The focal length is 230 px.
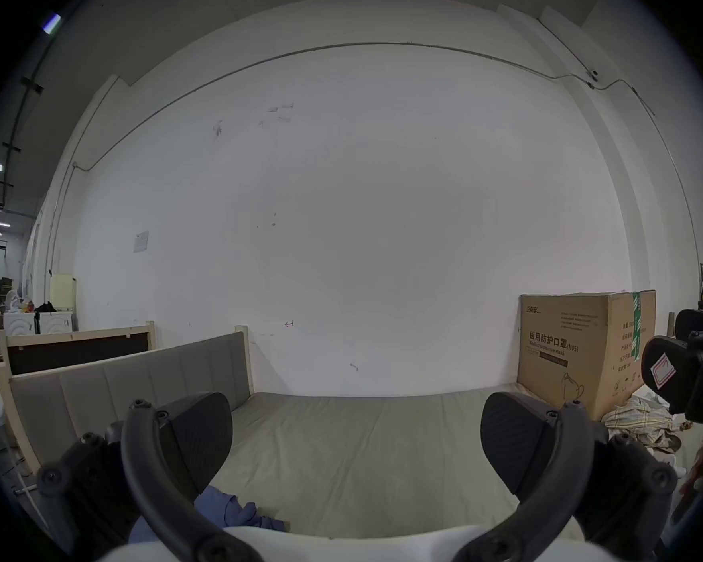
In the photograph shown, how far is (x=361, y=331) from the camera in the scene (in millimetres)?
1102

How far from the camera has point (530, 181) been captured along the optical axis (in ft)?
3.426

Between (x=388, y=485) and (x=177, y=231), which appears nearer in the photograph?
(x=388, y=485)

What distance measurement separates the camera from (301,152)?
120.6 centimetres

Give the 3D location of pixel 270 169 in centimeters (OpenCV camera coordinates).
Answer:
(-49.0, -67.7, 121.8)

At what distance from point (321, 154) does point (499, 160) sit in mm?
1083

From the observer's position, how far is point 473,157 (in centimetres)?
110.0

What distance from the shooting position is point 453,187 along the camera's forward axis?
1.104 metres

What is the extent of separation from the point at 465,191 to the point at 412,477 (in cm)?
131.4

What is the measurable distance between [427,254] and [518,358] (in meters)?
0.802

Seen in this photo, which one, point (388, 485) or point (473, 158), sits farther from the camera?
point (473, 158)

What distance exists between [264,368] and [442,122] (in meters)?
1.815

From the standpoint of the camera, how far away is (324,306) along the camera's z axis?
1.129m

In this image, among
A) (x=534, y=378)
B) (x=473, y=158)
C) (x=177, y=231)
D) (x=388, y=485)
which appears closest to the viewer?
(x=388, y=485)

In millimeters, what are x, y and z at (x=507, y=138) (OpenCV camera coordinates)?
(1017, -960, 1072)

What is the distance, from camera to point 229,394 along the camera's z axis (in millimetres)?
882

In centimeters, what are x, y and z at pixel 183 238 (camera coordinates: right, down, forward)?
(-114.6, -29.7, 126.0)

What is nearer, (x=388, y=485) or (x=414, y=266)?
(x=388, y=485)

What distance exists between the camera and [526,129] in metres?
1.048

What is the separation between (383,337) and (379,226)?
563 mm

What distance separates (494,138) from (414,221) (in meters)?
0.851

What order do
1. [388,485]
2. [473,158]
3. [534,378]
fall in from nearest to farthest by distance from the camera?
[388,485] < [534,378] < [473,158]

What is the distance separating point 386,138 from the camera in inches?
45.66
